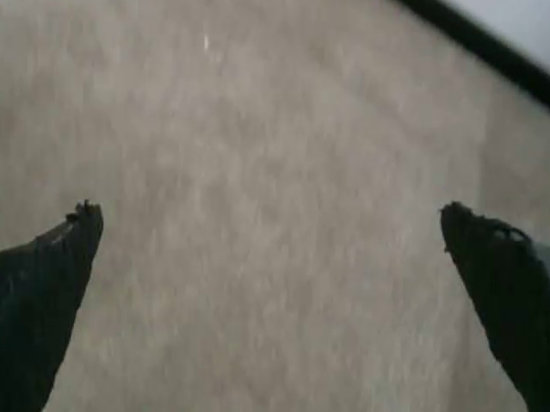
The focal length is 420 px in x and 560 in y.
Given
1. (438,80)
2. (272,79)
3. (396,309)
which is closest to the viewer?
(396,309)

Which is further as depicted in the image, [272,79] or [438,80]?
[438,80]

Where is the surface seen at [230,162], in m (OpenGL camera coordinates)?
(-0.055, 0.039, -0.506)

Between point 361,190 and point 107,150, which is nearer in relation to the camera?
point 107,150

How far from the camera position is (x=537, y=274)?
0.09 m

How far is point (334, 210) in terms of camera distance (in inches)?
20.69

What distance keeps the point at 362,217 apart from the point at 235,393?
254 millimetres

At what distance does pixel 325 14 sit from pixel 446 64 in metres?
0.25

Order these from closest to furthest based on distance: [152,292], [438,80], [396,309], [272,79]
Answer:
[152,292], [396,309], [272,79], [438,80]

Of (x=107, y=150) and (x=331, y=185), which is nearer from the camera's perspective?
(x=107, y=150)

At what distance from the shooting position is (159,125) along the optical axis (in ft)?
1.64

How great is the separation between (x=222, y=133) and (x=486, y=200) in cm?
40.2

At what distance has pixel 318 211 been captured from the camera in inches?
20.22

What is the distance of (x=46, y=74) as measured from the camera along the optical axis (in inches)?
18.73

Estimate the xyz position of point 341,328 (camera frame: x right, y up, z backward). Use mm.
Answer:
(67, -94, -434)

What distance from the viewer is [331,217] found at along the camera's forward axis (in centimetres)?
51.6

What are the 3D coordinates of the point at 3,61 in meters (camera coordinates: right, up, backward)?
(-0.313, 0.125, -0.461)

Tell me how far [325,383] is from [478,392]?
0.572 ft

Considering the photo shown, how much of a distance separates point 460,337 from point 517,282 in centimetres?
42.3

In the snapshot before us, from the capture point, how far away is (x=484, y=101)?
0.82 meters

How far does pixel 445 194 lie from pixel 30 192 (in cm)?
53.3

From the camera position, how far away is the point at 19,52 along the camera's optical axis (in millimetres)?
478

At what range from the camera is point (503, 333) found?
10.5 cm
